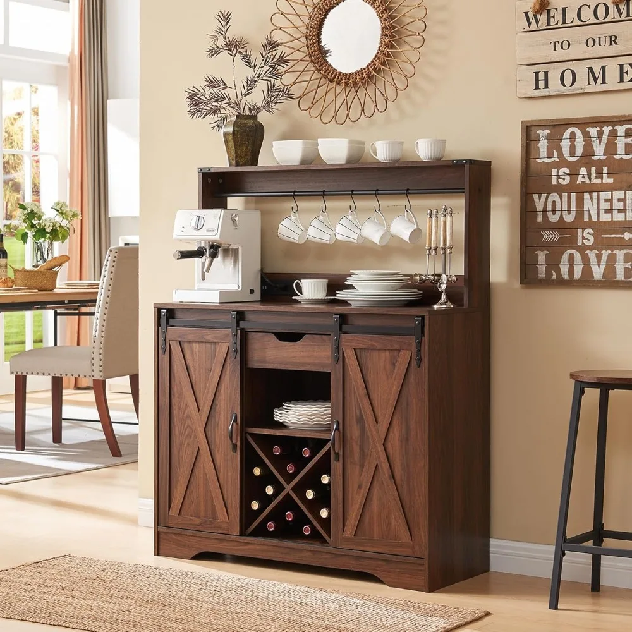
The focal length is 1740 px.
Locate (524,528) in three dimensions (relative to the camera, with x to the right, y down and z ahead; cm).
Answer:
(70, 71, 582)

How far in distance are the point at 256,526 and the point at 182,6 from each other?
211 centimetres

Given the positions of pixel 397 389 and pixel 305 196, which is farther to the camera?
pixel 305 196

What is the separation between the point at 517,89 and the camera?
226 inches

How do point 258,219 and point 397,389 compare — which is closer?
point 397,389

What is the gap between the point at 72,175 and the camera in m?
12.7

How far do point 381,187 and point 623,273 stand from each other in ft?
3.32

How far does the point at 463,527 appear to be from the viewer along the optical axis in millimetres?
5645

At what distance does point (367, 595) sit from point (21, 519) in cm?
201

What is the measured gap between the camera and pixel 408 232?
5.83m

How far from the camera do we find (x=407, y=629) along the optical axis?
15.5 feet

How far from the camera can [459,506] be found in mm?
5606

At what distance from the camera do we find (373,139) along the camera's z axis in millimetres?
6190

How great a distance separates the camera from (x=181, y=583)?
549 cm

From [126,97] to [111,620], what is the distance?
27.3 ft

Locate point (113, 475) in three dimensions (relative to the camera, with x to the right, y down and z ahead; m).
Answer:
(-0.95, 0.75, 8.22)

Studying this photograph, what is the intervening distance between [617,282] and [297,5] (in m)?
1.67

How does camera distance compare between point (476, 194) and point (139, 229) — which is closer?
point (476, 194)

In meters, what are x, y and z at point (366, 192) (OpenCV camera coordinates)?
(0.17, -0.43, 6.06)

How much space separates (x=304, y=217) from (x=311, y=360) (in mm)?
877

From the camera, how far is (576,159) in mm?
5590
